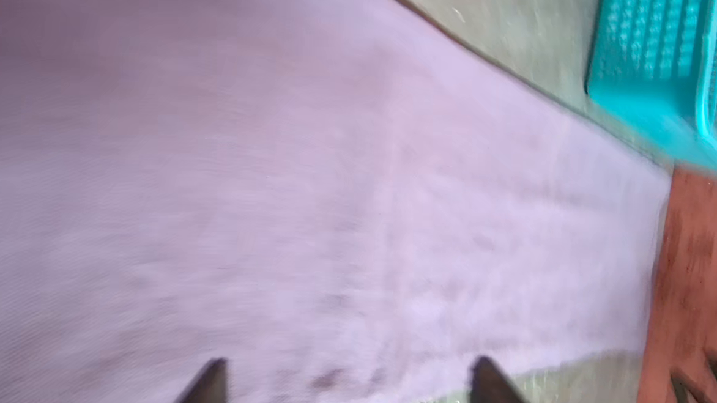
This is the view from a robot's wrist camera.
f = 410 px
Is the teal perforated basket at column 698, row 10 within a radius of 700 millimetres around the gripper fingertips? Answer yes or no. Yes.
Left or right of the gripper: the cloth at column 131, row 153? Left.
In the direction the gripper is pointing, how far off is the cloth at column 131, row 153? 9.1 centimetres.
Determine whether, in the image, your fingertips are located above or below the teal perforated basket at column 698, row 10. Below.
